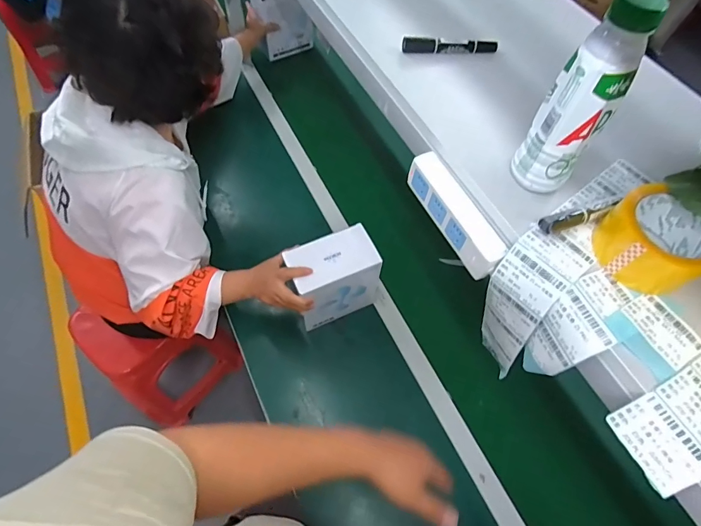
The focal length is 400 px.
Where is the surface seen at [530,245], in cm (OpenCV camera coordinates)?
(19.7, -1.9, 43.7)

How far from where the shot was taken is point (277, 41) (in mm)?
1286

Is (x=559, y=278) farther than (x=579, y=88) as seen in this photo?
Yes

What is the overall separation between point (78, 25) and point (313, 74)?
843 mm

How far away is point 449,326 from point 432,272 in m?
0.12

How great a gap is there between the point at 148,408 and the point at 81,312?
1.157ft

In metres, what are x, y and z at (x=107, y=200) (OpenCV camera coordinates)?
(-0.425, -0.110, 0.699)

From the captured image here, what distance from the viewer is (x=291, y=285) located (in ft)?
2.35

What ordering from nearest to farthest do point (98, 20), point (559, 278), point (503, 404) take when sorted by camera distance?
point (559, 278)
point (98, 20)
point (503, 404)

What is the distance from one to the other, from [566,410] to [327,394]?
476 mm

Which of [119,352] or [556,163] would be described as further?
[119,352]

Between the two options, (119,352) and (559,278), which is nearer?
(559,278)

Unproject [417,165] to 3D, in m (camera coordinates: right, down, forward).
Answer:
(0.087, -0.126, 0.519)

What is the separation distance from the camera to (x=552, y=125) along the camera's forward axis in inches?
15.93

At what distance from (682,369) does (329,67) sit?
126.8cm

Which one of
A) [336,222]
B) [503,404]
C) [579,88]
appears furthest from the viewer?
[336,222]

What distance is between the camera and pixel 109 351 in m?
1.12

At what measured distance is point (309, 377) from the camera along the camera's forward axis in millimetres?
886

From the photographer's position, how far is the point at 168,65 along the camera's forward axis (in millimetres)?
625

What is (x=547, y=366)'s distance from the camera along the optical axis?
1.466ft

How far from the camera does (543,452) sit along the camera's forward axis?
2.522ft

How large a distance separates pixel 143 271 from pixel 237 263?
23.5cm

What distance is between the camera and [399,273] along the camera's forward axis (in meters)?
0.92
